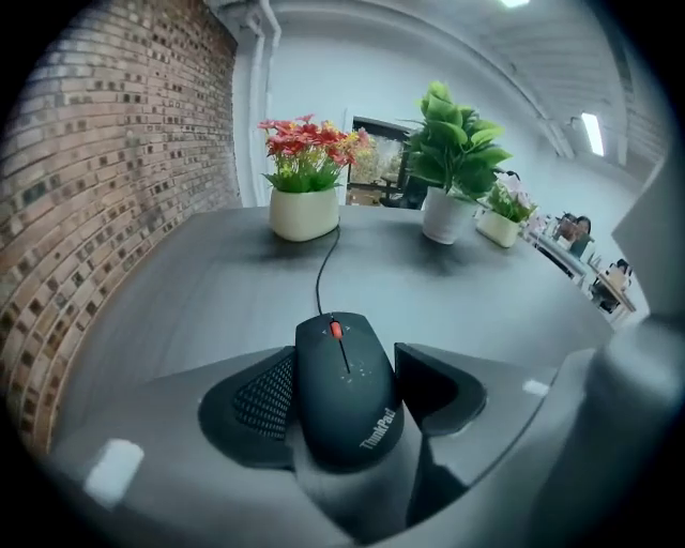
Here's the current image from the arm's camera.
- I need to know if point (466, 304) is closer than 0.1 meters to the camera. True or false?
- False.
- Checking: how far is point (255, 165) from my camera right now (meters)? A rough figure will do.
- That's 1.47 meters.
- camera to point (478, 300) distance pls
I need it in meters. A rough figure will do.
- About 0.20 meters.
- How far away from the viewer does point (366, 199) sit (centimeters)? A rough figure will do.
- About 237 centimeters from the camera.
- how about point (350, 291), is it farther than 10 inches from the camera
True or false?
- False.
